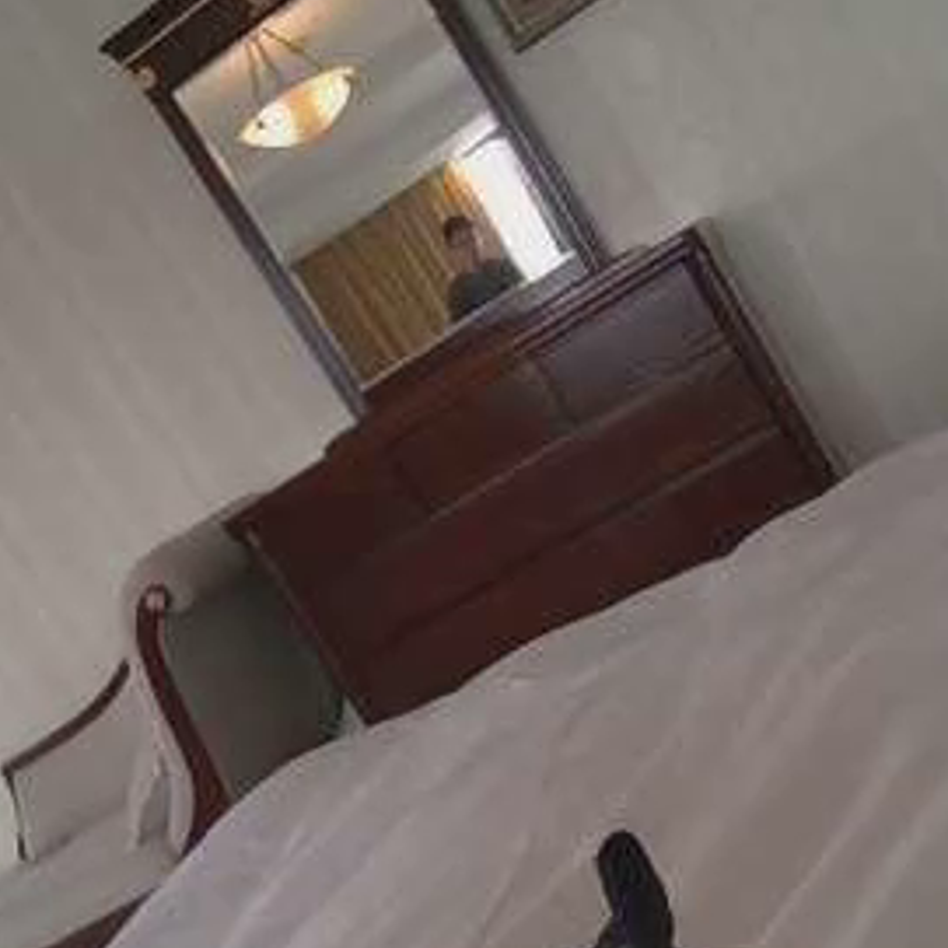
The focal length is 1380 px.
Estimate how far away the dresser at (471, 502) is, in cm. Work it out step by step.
Actual size ≈ 114.8 cm
Edges: (283, 597), (768, 354)
Size in pixels = sqrt((768 - 283)^2 + (597 - 354)^2) = 542 px
Depth = focal length * actual size / size in pixels = 1380 * 114.8 / 542 = 292.3 cm
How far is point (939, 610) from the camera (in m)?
0.785
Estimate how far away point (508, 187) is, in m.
3.041
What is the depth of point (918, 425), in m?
3.111
